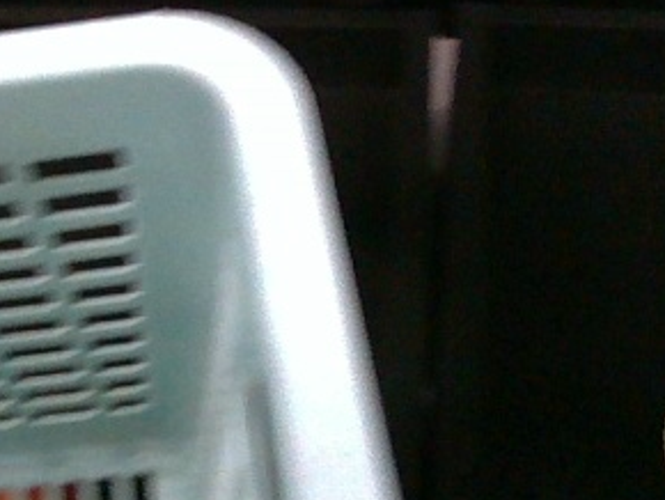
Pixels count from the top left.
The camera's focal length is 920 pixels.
Query: How much distance separates the camera from pixel [115, 478] (millimetres)?
Result: 346
Query: How much distance separates the camera from pixel [276, 200] (millimetres)?
Result: 198
Query: How much distance separates the camera from pixel [131, 404] (millimetres)?
Result: 324
Query: How much distance separates the camera from pixel [342, 413] (millimetres)?
Result: 174
Query: How much distance separates the camera from pixel [418, 196] (millimetres)?
Result: 722
Query: How much distance separates the camera from pixel [290, 241] (millimetres)?
Result: 193
Query: Give me the depth of pixel [452, 372]. In millimetres, please.
Result: 616
